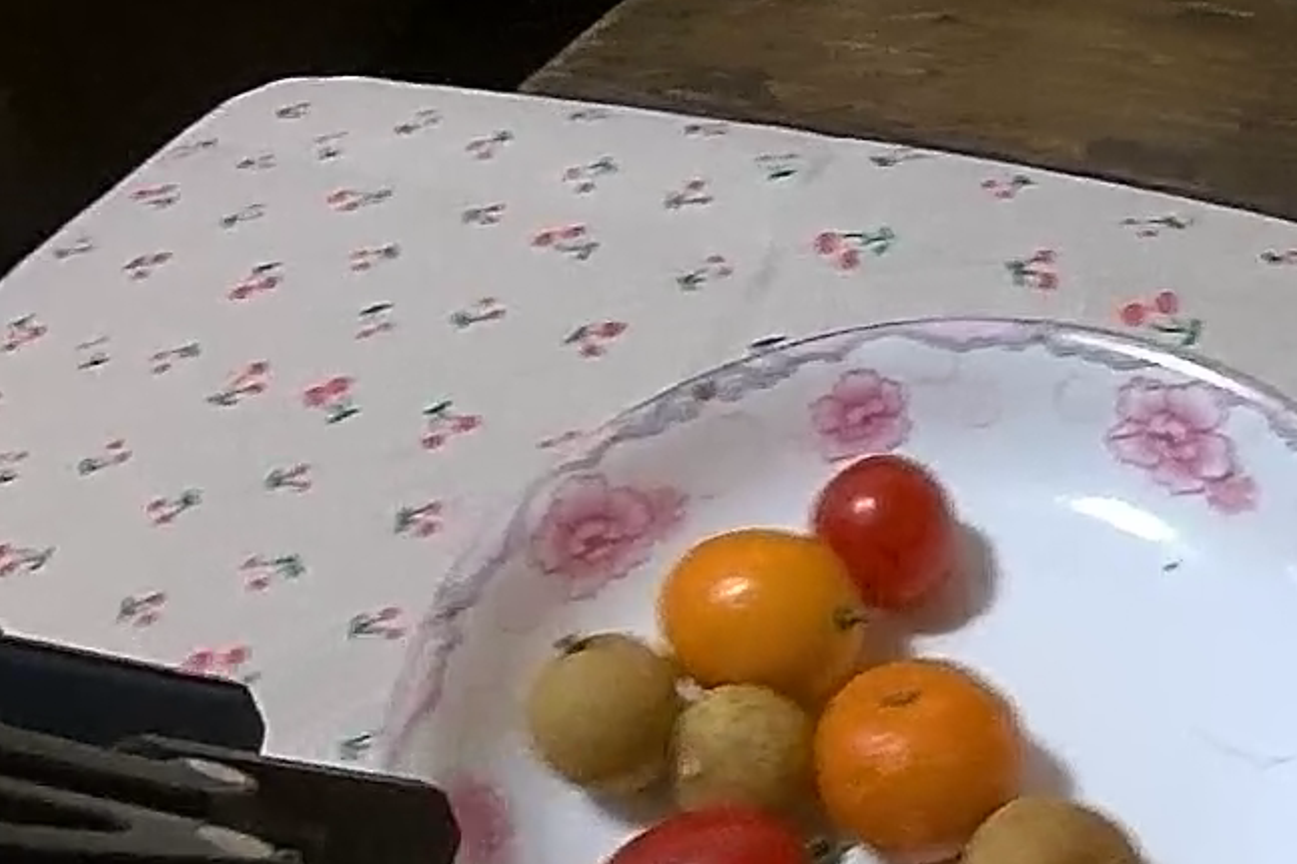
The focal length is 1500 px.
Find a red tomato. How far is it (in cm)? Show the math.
Pixel: (889, 526)
Edge pixels: (846, 467), (936, 588)
Size in the image = √((936 - 846)² + (588 - 467)²) = 151 px
True size ≈ 2.8 cm
Depth = focal length × true size / size in the image = 1500 × 2.8 / 151 = 27.8 cm
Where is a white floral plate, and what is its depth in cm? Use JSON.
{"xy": [1221, 624], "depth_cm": 27.3}
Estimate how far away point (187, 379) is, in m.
0.371
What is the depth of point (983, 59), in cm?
45.3
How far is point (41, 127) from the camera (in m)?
0.484
